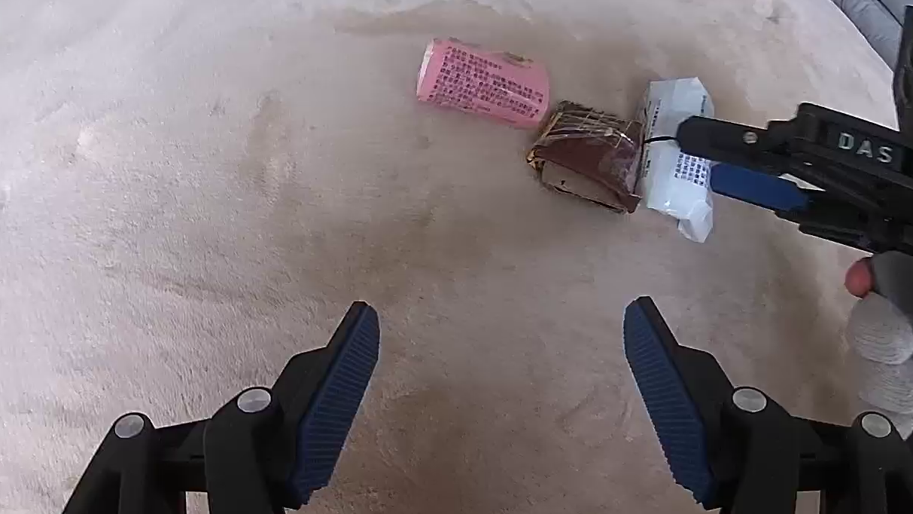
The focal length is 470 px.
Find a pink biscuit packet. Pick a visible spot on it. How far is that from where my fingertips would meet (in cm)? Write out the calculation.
Where the fingertips would meet: at (504, 316), depth ≈ 13.1 cm
Pink biscuit packet: at (503, 87), depth ≈ 21.8 cm
Ahead = object depth − fingertip depth = 21.8 − 13.1 = 8.7 cm
Right of the fingertips ≈ 0.0 cm
Down from the fingertips ≈ -8.6 cm
Distance = √(ahead² + right² + down²) = √(8.7² + 0.0² + (-8.6)²) = 12.2 cm
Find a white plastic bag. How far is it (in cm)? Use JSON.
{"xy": [675, 182], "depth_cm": 22.0}
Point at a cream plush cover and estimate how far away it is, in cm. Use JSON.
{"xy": [169, 145], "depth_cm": 16.7}
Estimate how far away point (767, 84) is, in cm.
39.7
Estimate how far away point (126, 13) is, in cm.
19.5
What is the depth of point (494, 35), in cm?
28.1
